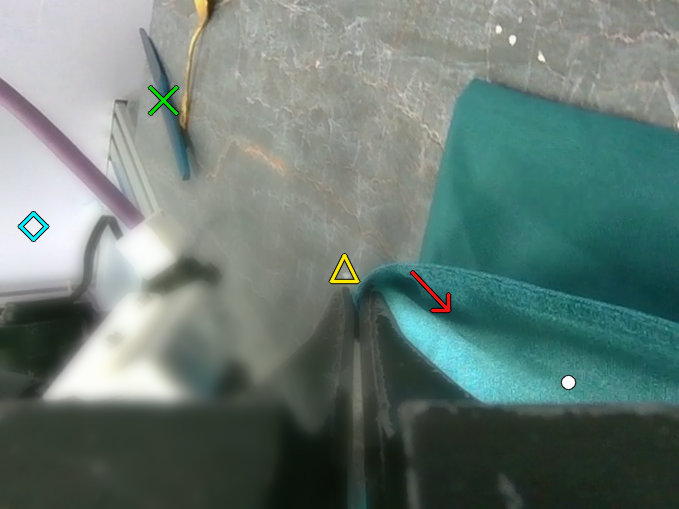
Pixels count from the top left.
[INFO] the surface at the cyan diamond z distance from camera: 691 mm
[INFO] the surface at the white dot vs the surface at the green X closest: the surface at the white dot
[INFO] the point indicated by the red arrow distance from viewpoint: 167 mm
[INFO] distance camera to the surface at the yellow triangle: 265 mm
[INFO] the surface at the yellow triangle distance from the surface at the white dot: 135 mm
